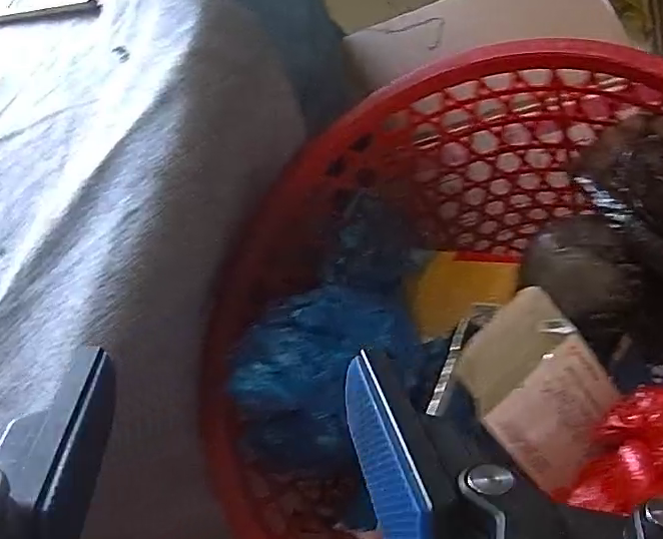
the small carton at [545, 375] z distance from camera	0.209 m
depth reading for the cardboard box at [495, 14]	0.421 m
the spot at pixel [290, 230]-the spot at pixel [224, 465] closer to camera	the spot at pixel [224, 465]
